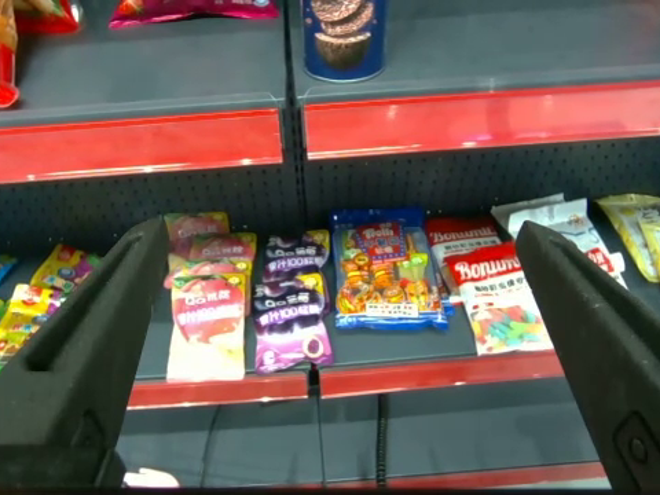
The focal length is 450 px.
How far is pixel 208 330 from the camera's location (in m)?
0.677

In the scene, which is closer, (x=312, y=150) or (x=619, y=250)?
(x=312, y=150)

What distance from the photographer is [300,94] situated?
1.195 feet

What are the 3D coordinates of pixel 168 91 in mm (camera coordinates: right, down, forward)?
(-136, -131, 379)

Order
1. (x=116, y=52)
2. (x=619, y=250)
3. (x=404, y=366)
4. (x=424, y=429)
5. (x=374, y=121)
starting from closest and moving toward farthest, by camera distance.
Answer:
(x=374, y=121), (x=116, y=52), (x=404, y=366), (x=619, y=250), (x=424, y=429)

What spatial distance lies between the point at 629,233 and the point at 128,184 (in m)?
0.883

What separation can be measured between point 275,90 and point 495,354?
0.503m

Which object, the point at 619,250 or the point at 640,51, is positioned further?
the point at 619,250

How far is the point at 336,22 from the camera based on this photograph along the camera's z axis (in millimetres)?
352

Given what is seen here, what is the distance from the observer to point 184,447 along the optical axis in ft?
3.227

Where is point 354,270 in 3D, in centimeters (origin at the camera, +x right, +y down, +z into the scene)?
(3.9, 3.8, 73.8)

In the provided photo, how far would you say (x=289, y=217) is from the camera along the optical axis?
86.0 centimetres

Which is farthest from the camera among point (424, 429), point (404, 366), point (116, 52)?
point (424, 429)

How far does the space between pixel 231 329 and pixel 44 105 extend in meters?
0.402

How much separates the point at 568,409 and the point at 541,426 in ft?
0.266

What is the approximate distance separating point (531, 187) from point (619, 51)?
1.574ft

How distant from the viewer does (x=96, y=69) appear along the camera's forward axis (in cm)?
42.1

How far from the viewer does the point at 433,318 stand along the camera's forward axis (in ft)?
2.246

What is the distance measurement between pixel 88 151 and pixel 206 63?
5.17 inches

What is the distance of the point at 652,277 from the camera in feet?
2.498

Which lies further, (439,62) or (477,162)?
(477,162)

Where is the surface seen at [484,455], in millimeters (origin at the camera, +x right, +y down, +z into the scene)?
(335, 452, 987)

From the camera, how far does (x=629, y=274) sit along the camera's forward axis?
0.767 m
